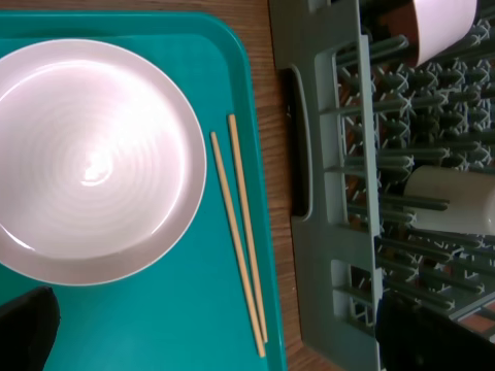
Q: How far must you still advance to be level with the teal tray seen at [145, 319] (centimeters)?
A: 14.5 cm
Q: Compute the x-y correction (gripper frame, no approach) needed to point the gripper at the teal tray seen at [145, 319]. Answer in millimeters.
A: left: 64 mm, then down: 167 mm
